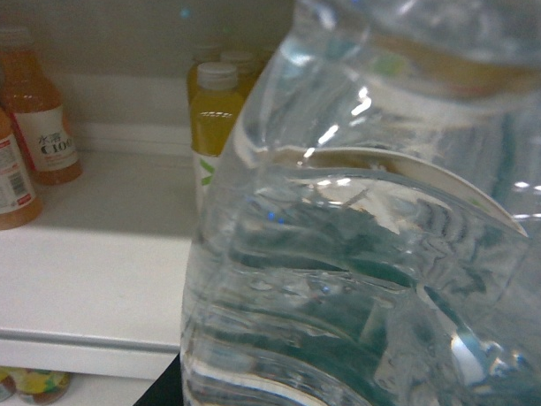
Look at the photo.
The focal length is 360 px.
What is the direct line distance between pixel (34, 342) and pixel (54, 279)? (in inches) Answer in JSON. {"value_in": 2.8}
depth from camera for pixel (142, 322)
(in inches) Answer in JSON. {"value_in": 12.6}
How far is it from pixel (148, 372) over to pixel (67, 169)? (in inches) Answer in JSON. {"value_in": 13.0}
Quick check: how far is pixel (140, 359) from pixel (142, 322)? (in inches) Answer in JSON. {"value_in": 1.2}
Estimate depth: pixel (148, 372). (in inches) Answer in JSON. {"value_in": 12.2}
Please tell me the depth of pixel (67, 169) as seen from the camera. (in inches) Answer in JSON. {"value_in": 19.9}
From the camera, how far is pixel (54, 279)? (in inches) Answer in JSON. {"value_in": 14.2}
